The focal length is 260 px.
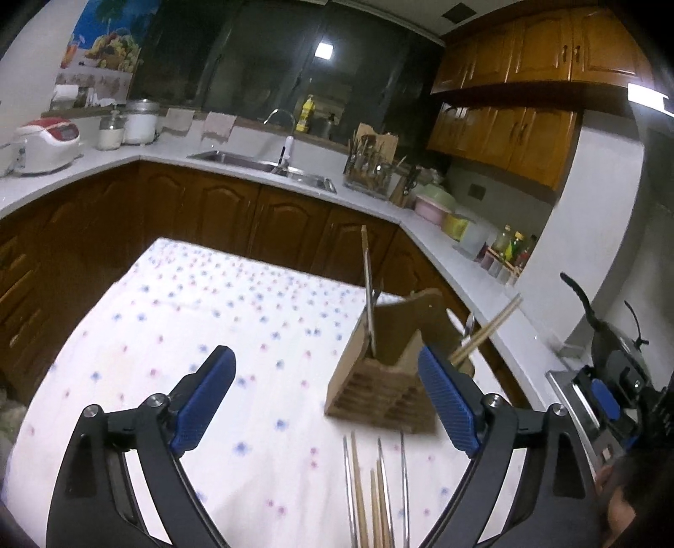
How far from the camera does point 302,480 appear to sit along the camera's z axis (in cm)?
21.8

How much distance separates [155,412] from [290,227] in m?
1.252

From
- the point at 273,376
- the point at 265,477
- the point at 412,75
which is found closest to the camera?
the point at 265,477

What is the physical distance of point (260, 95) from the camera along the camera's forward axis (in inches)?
58.58

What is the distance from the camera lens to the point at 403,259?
3.842 feet

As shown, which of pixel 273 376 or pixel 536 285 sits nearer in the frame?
pixel 273 376

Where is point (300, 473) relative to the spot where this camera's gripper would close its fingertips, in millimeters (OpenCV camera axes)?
(-26, 180, 95)

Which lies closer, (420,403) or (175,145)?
(420,403)

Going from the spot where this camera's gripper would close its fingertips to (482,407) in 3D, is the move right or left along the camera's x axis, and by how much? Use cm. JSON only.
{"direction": "right", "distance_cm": 5.3}

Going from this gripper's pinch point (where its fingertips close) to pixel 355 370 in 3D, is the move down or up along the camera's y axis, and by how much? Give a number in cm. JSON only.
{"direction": "down", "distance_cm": 6.2}

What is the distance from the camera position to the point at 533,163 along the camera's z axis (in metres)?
0.723

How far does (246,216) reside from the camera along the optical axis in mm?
1224

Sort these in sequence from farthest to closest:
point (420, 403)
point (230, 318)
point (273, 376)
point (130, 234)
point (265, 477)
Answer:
point (130, 234) → point (230, 318) → point (273, 376) → point (420, 403) → point (265, 477)

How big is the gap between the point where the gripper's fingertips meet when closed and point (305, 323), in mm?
328

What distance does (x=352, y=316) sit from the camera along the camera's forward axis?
0.512 m

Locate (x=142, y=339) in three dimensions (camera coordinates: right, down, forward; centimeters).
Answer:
(-25.5, 8.7, 29.2)

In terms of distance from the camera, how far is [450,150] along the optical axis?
1349mm

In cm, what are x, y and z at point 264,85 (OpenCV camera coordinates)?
(-43.0, -136.8, 145.6)

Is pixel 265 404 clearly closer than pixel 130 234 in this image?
Yes

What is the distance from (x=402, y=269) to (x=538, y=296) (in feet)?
2.067

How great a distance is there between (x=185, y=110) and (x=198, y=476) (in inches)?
76.27

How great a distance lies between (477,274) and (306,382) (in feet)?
2.933

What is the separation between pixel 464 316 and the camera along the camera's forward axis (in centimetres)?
69.0

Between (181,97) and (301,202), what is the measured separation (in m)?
1.416

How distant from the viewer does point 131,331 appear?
29.1cm

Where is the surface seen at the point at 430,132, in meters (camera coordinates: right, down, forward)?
(0.824, -1.117, 1.672)

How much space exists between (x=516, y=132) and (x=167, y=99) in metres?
2.283
